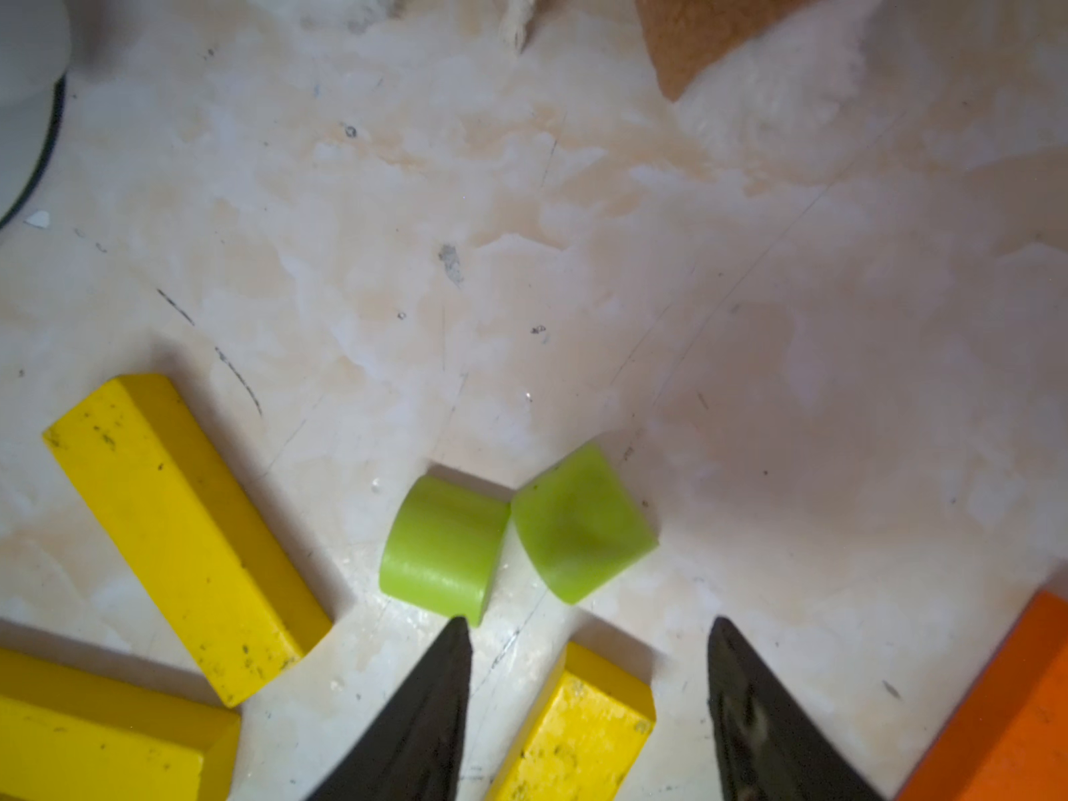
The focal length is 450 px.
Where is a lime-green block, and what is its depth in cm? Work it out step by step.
Pixel: (584, 529)
Endpoints: (530, 557), (627, 491)
Apparent span = √((627 - 530)² + (557 - 491)²) = 117 px
Actual span ≈ 3.2 cm
Depth = focal length · actual span / apparent span = 450 · 3.2 / 117 = 12.3 cm
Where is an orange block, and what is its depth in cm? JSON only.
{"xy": [1055, 707], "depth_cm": 12.6}
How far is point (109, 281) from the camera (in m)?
0.14
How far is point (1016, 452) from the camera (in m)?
0.14
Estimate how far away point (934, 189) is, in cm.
13.2
